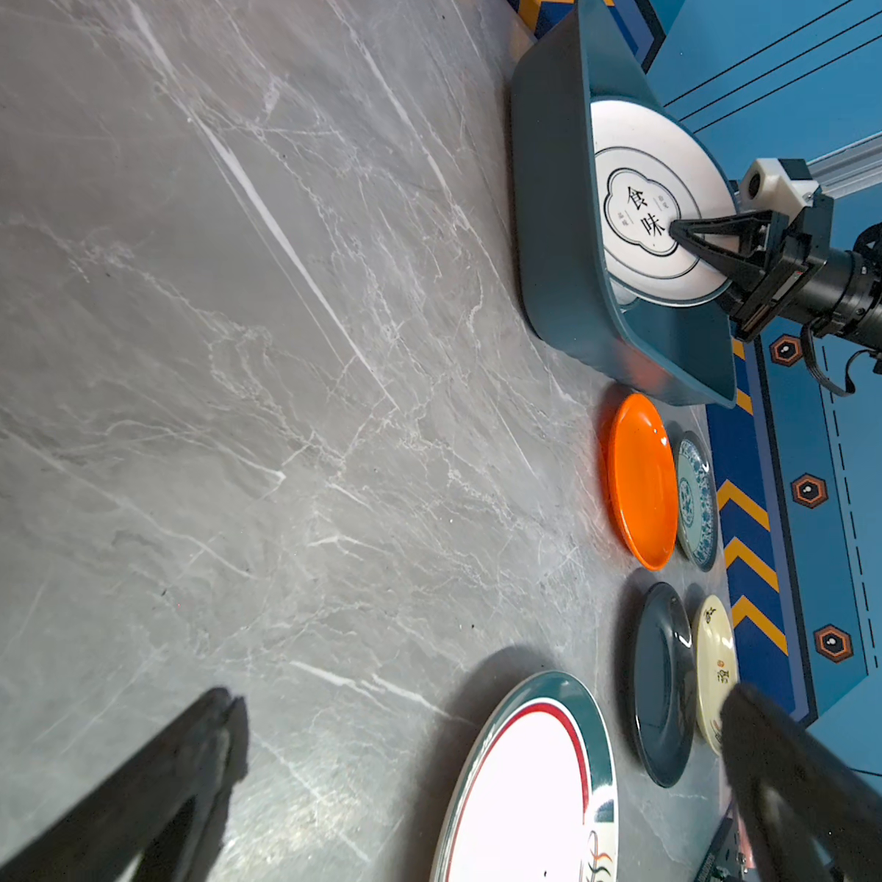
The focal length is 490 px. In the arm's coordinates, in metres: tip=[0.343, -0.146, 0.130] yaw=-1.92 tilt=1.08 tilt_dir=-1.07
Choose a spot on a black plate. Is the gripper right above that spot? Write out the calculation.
Black plate: pixel (664, 659)
Going straight down, the gripper lands at: (202, 658)
Error right in the image ≈ 0.416 m
Error up in the image ≈ -0.051 m
Image right, in the arm's axes = (cos(yaw), sin(yaw)) = (cos(-1.92), sin(-1.92)) = (-0.342, -0.940)
Image up, in the arm's axes = (-sin(yaw), cos(yaw)) = (0.940, -0.342)
Move = error right × image right + error up × image up = 0.416 × (-0.342, -0.940) + (-0.051) × (0.940, -0.342) = (-0.190, -0.374) m
New position = tip + move = (0.343, -0.146) + (-0.190, -0.374) = (0.153, -0.520) m
Length of the move = √((-0.190)² + (-0.374)²) = 0.419 m
Lined up (within 0.02 m)? 0.419 ≥ 0.02, so no
